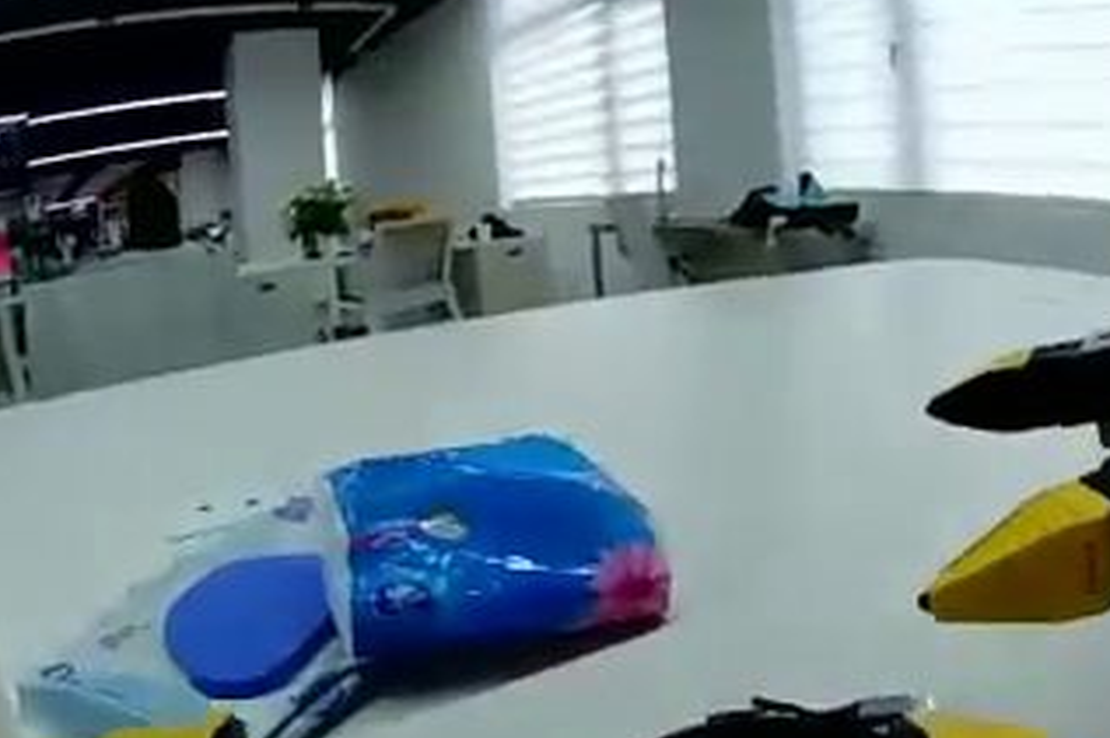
If this image were mirrored left-to-right, would the blue round lid then be to the right or left of the blue plastic packet near (x=502, y=543)?
right
To touch the blue plastic packet near (x=502, y=543) and then the blue round lid, should the gripper travel to the right or left?
left
